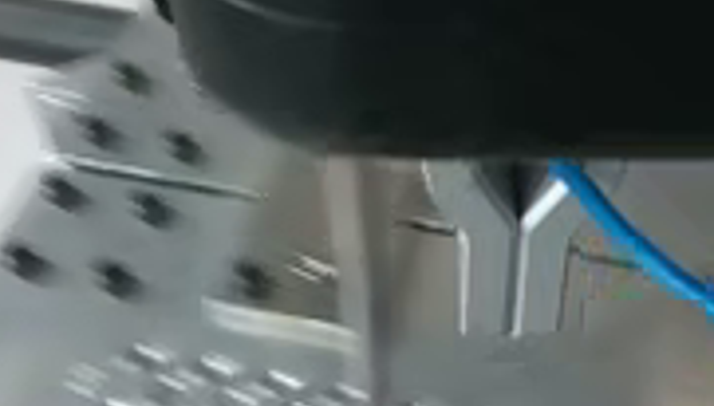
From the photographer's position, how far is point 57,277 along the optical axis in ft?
1.22

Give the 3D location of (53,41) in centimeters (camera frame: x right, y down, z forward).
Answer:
(-12.6, -6.7, 51.0)

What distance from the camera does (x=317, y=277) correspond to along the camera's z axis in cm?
36.1

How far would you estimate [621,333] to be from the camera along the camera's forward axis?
0.35m

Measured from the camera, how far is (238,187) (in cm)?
39.5

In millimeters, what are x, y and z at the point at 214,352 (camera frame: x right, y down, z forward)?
(-41, 43, 347)

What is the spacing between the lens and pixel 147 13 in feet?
1.52

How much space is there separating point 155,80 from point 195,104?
2.0cm

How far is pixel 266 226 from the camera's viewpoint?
37.7 cm

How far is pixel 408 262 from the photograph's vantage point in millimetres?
369

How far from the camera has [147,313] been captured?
0.36 metres

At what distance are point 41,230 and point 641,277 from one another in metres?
0.19

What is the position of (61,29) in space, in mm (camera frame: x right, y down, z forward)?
(-123, -72, 511)

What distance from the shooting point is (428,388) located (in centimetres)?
33.5
